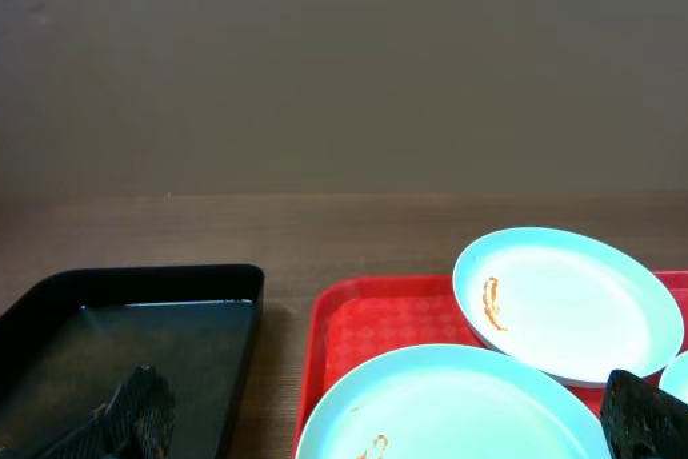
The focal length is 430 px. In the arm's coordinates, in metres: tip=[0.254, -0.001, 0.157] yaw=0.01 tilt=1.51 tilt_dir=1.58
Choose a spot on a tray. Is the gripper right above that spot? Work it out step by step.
Tray: pixel (359, 320)
Spot straight below the gripper: below the picture
Gap right in the picture ≈ -0.021 m
Gap up in the picture ≈ 0.225 m
Picture right, in the arm's axes = (cos(yaw), sin(yaw)) = (cos(0.01), sin(0.01)) = (1.000, 0.010)
Picture up, in the arm's axes = (-sin(yaw), cos(yaw)) = (-0.010, 1.000)
Move = gap right * picture right + gap up * picture up = -0.021 * (1.000, 0.010) + 0.225 * (-0.010, 1.000) = (-0.023, 0.225) m
Goal = tip + move = (0.254, -0.001) + (-0.023, 0.225) = (0.231, 0.224) m
Length of the move = sqrt((-0.023)^2 + 0.225^2) = 0.226 m
Lined up (within 0.02 m)? 0.226 >= 0.02, so no
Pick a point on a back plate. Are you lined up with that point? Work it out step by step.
Back plate: pixel (567, 300)
Spot straight below the gripper: below the picture
Gap right in the picture ≈ 0.164 m
Gap up in the picture ≈ 0.244 m
Picture right, in the arm's axes = (cos(yaw), sin(yaw)) = (cos(0.01), sin(0.01)) = (1.000, 0.010)
Picture up, in the arm's axes = (-sin(yaw), cos(yaw)) = (-0.010, 1.000)
Move = gap right * picture right + gap up * picture up = 0.164 * (1.000, 0.010) + 0.244 * (-0.010, 1.000) = (0.162, 0.246) m
Goal = tip + move = (0.254, -0.001) + (0.162, 0.246) = (0.416, 0.245) m
Length of the move = sqrt(0.162^2 + 0.246^2) = 0.295 m
Lined up (within 0.02 m)? 0.295 >= 0.02, so no
